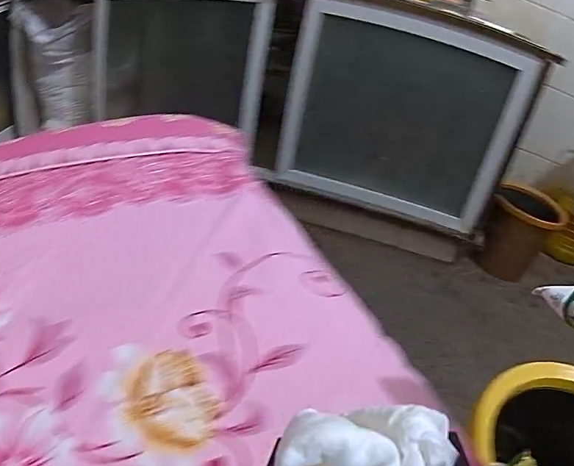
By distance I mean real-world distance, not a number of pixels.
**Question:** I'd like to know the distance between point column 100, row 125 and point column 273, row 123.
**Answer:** 78.2 centimetres

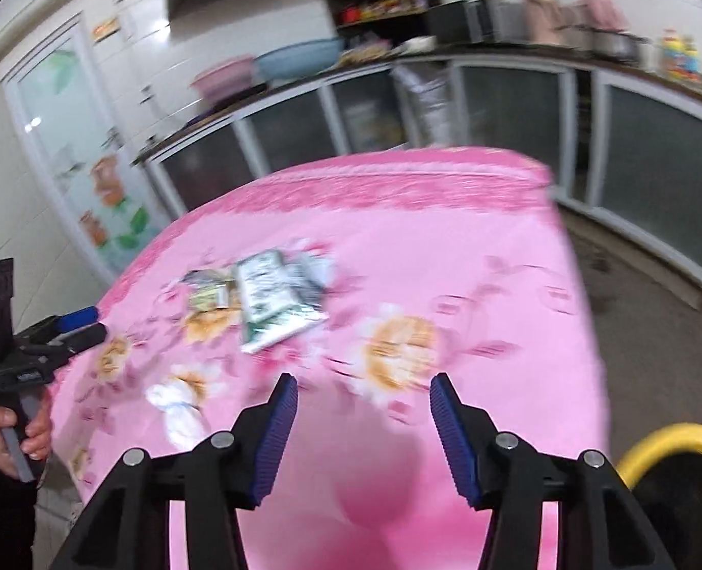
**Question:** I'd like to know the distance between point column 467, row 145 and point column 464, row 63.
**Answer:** 43.9 centimetres

